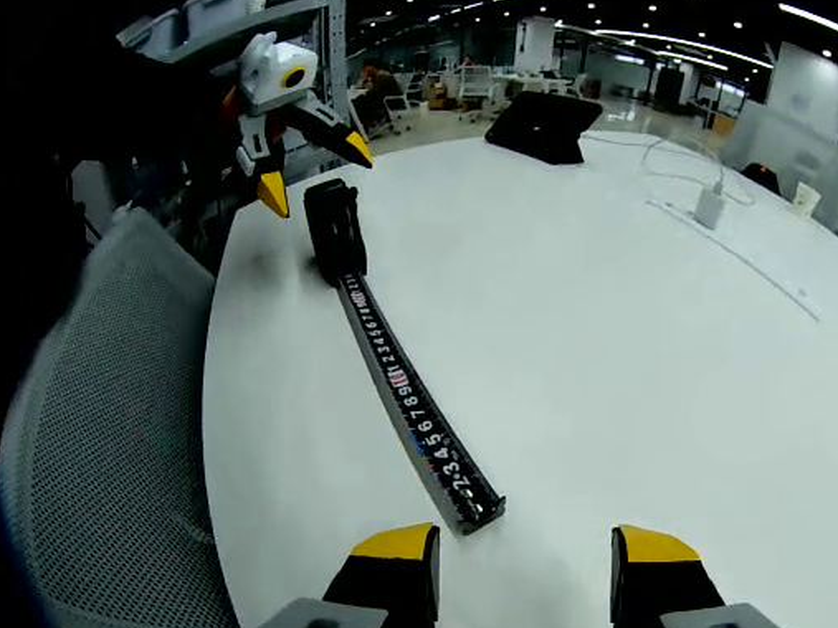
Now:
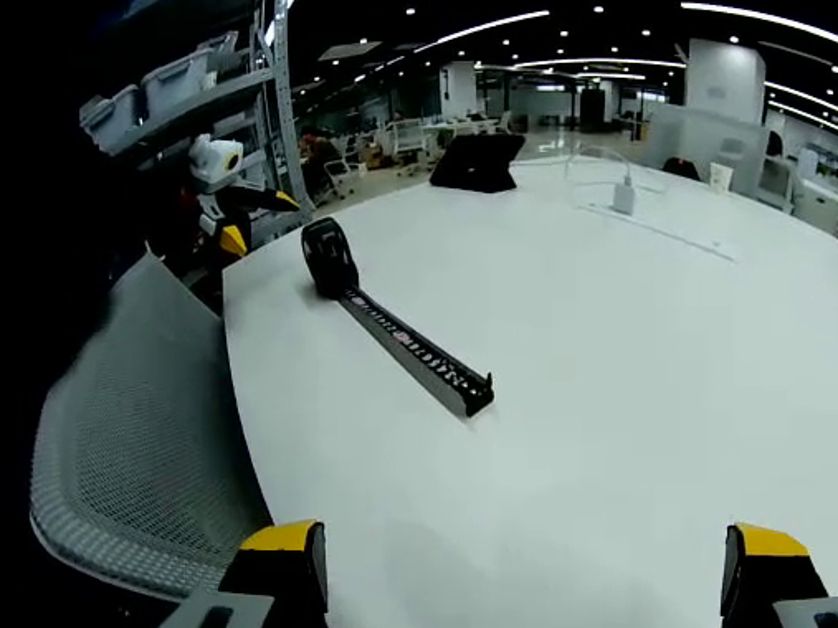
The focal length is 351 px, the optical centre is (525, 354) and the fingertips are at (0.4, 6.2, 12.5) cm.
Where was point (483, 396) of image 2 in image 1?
[483, 506]
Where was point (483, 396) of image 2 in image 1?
[483, 506]
